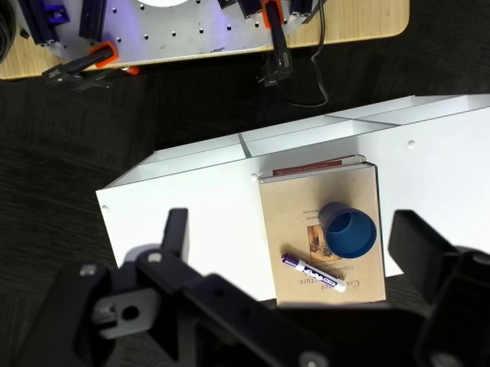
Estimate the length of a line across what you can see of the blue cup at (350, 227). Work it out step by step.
Actual size: about 7.9 cm
Opposite edges: (324, 236), (373, 220)
Size in pixels = sqrt((373 - 324)^2 + (236 - 220)^2) = 52 px
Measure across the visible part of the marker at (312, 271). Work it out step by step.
Actual size: about 12.2 cm
Opposite edges: (281, 256), (345, 288)
Size in pixels = sqrt((345 - 281)^2 + (288 - 256)^2) = 72 px
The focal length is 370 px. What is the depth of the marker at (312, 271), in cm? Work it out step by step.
Distance = focal length * actual size / size in pixels = 370 * 12.2 / 72 = 62.7 cm
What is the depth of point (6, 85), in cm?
128.4
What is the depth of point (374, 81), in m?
1.27
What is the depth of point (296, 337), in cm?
7.4
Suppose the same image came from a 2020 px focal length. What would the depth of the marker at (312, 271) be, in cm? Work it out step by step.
Distance = focal length * actual size / size in pixels = 2020 * 12.2 / 72 = 342.3 cm
